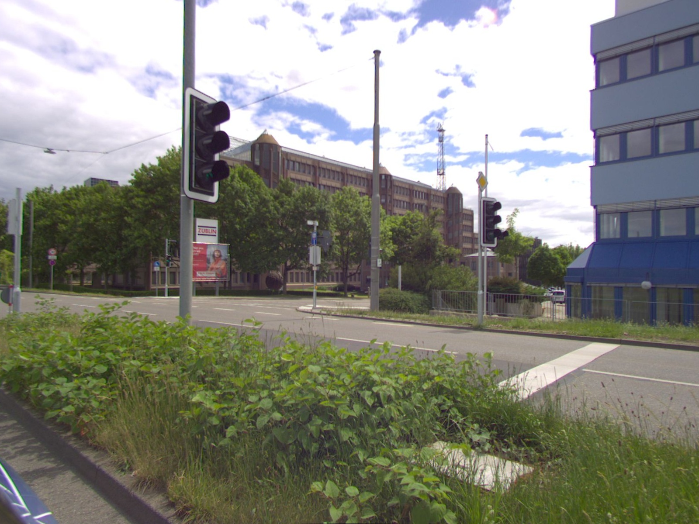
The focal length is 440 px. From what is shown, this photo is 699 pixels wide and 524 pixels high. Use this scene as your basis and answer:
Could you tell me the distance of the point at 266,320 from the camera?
1420 cm

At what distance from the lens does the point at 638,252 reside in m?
19.4

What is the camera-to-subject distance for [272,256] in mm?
39785

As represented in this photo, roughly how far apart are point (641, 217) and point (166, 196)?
39199 millimetres

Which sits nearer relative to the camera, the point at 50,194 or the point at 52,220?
the point at 52,220

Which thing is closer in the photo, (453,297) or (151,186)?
(453,297)

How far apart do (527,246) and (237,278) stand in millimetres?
45983

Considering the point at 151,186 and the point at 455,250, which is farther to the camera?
the point at 151,186

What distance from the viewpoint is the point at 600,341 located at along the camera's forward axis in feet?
31.0

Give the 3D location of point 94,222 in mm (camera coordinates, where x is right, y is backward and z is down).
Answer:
(-25905, -44391, -3909)

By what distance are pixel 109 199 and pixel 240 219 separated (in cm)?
1419

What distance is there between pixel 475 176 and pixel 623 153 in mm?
12592

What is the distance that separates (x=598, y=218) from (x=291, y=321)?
16.2m

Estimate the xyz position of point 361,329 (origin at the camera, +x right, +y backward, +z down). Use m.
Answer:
(0.32, -11.77, 1.77)

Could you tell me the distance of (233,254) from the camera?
138ft

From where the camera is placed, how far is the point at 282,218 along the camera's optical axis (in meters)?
40.5

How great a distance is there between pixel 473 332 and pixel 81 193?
54.6 meters

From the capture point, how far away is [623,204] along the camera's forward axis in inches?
800

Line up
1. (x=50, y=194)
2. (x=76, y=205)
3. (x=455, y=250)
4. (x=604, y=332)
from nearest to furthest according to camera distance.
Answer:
1. (x=604, y=332)
2. (x=455, y=250)
3. (x=76, y=205)
4. (x=50, y=194)

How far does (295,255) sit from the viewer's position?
39618mm

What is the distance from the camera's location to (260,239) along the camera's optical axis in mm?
46965

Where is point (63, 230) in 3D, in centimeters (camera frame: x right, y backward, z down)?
(-2992, -4576, -323)

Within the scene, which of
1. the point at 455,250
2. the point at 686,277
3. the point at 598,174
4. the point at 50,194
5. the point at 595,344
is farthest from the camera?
the point at 50,194
